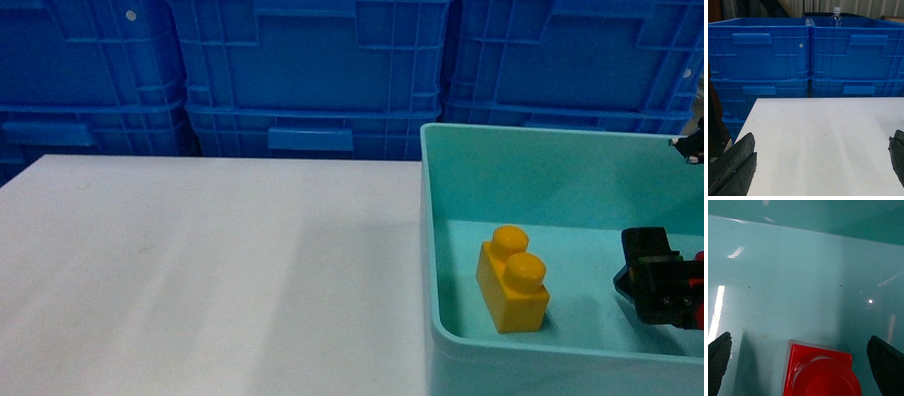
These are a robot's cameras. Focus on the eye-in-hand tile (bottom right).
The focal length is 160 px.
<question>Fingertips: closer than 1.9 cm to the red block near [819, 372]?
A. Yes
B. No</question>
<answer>B</answer>
